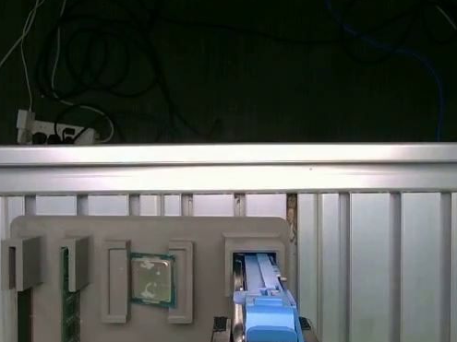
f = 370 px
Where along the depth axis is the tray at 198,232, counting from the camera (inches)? Approx. 11in.
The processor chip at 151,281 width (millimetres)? Approx. 33mm.
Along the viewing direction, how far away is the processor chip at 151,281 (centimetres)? Approx. 26cm.
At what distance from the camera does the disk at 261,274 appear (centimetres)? Approx. 18cm.
